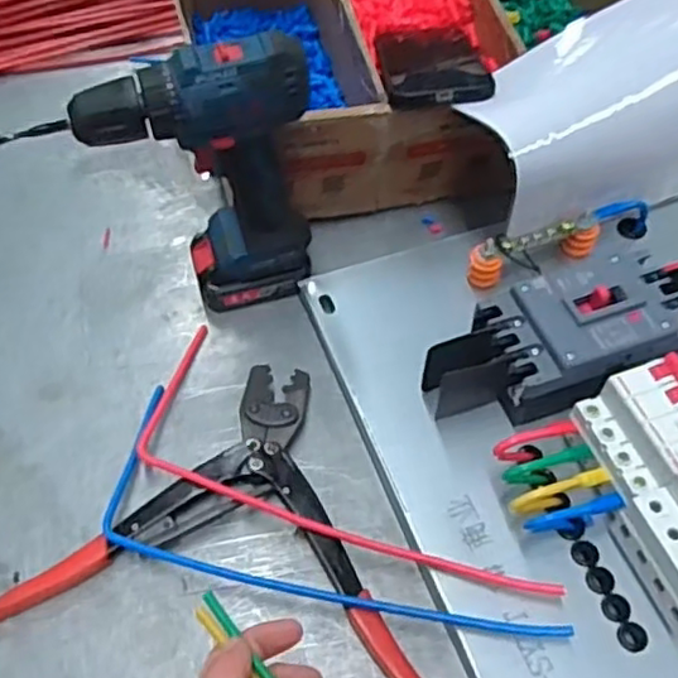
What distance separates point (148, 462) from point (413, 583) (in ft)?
0.66

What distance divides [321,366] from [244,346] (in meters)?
0.07

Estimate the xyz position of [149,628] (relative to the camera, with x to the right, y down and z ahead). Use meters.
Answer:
(-0.122, 0.186, 0.489)

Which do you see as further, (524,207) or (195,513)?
(524,207)

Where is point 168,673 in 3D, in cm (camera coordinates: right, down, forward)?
(-10.6, 20.9, 47.3)

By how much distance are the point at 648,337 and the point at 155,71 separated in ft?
1.18

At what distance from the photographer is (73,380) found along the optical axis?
601 mm

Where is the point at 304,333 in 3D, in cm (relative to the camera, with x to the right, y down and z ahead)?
(-2.8, -0.4, 62.3)

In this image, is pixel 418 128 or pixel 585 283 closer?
pixel 585 283

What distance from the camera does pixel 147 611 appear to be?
0.49 metres

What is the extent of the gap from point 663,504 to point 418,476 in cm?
15.1

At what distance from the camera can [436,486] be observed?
0.53 metres

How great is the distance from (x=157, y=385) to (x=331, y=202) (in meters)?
0.22

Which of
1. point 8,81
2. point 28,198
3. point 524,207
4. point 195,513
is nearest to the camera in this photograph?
point 195,513

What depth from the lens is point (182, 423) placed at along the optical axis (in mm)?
577

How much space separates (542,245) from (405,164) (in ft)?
0.44

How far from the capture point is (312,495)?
531 millimetres

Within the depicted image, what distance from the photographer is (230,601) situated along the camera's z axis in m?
0.49

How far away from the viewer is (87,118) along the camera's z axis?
492mm

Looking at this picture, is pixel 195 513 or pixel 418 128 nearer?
pixel 195 513

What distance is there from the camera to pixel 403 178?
0.68 meters

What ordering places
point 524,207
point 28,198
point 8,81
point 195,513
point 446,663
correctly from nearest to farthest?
point 446,663
point 195,513
point 524,207
point 28,198
point 8,81

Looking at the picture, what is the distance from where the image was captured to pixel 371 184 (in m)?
0.68
